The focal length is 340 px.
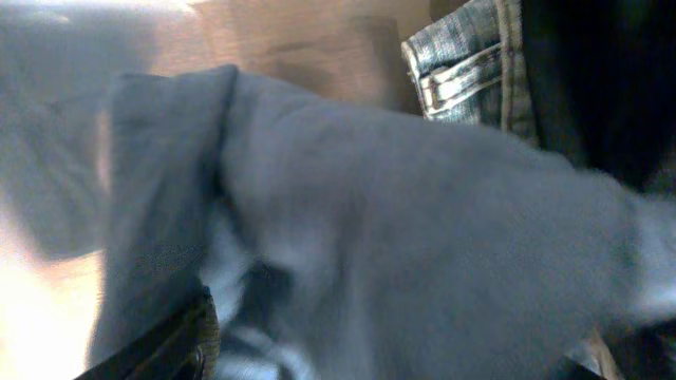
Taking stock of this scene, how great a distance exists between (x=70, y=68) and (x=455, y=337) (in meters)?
0.18

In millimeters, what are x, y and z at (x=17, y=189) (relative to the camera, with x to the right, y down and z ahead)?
(-162, -1, 171)

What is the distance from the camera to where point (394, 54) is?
13.6 cm

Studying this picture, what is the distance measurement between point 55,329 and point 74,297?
0.094ft

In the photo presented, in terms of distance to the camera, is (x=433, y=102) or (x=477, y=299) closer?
(x=477, y=299)

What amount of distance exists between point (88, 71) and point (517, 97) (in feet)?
0.56

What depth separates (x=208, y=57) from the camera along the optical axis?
0.468 feet

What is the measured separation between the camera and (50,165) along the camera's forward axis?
0.16m

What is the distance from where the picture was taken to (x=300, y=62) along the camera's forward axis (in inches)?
5.52

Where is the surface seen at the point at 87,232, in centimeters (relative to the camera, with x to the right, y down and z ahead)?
(-13.2, 2.2, 17.8)

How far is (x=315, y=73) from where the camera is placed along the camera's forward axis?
14.1 cm

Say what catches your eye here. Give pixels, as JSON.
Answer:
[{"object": "blurred grey-blue cloth", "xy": [401, 212]}]

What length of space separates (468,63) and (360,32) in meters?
0.05

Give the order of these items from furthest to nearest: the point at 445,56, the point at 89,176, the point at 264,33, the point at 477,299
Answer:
the point at 89,176 > the point at 264,33 > the point at 445,56 > the point at 477,299

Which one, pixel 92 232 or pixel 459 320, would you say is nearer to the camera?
pixel 459 320

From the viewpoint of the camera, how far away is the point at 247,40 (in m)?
0.14

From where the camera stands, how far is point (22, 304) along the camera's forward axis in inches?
7.75

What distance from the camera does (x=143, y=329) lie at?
0.08 meters
